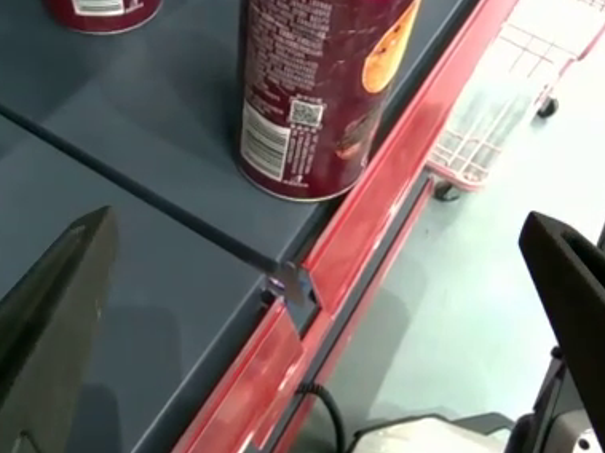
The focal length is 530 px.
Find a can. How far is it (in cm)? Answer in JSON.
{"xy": [332, 3], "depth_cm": 16.9}
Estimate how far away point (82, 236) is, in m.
0.109
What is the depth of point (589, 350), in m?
0.103
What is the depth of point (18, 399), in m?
0.079
